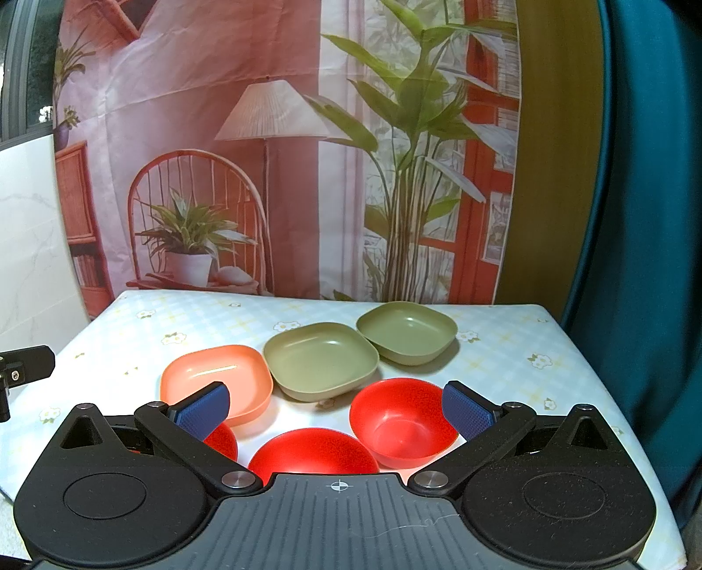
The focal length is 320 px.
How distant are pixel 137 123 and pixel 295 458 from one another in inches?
31.54

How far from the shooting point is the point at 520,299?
0.68m

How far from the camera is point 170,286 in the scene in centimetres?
80.5

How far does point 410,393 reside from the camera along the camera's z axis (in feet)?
1.21

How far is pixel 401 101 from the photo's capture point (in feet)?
1.71

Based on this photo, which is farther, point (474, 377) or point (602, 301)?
point (602, 301)

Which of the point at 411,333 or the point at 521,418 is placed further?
the point at 411,333

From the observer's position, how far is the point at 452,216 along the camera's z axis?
2.004 ft

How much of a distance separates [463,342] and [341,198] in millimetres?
362

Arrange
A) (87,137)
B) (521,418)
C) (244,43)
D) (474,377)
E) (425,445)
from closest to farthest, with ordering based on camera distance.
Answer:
(521,418)
(425,445)
(474,377)
(244,43)
(87,137)

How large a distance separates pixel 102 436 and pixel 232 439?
0.865 feet

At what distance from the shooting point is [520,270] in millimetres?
645

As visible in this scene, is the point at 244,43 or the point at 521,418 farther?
the point at 244,43

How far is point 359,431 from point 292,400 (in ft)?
0.37

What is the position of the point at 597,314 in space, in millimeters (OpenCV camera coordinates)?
(570, 17, 550)

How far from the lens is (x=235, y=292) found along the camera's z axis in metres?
0.78

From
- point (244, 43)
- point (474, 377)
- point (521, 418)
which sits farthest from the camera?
point (244, 43)

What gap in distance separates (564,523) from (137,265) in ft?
3.19

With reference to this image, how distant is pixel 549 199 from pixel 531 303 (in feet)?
0.83

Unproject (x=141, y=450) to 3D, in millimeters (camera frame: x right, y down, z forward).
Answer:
(-57, 42, 78)

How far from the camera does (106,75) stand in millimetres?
535

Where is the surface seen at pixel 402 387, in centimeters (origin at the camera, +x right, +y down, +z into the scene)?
(7.8, 9.4, 36.9)

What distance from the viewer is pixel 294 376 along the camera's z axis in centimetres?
44.5
